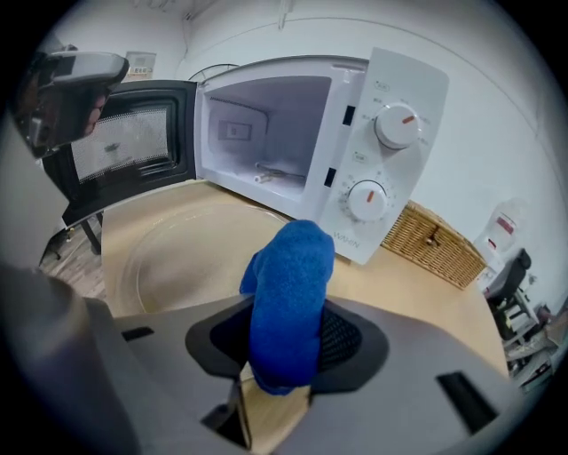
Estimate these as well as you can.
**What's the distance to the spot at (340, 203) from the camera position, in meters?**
0.15 m.

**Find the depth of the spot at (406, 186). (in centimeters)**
10 cm.

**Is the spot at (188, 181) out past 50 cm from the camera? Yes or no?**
No.

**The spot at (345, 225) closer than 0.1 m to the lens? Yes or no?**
No.

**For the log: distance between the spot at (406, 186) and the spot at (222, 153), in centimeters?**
41 cm.

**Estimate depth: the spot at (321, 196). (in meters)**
0.19 m.

